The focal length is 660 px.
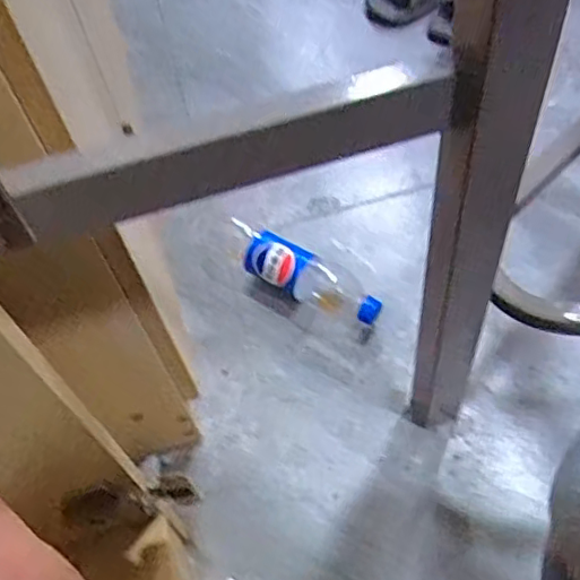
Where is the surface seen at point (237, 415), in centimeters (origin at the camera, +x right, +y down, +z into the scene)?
(-5.6, 13.6, 71.4)

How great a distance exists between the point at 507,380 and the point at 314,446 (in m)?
0.22

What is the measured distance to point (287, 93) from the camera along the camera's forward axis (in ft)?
3.34

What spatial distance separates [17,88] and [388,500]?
0.50m

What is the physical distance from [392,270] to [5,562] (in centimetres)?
66.1

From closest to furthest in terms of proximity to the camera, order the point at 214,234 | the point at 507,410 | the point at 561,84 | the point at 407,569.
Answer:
the point at 407,569, the point at 507,410, the point at 214,234, the point at 561,84

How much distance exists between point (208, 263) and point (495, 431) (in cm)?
39.2

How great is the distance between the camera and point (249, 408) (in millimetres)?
719

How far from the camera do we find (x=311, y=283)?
2.520ft

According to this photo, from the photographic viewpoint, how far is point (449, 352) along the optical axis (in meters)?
0.70

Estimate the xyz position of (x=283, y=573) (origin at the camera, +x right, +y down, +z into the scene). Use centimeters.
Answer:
(-0.6, 26.6, 62.1)

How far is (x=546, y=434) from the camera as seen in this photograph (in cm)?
66.7

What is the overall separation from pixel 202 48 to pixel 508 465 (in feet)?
2.57

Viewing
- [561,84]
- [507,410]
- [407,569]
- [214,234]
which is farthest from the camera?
[561,84]

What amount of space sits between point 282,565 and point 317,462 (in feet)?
0.34

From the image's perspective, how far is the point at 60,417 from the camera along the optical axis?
405 millimetres

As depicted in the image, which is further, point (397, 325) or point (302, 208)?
point (302, 208)

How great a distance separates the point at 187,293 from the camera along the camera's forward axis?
2.645 feet

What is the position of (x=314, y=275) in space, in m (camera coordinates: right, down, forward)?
(0.029, -0.017, 0.763)

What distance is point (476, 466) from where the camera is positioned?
660mm

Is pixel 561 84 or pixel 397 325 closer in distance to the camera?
pixel 397 325

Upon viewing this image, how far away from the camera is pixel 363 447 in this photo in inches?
27.03

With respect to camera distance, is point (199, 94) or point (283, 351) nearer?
point (283, 351)
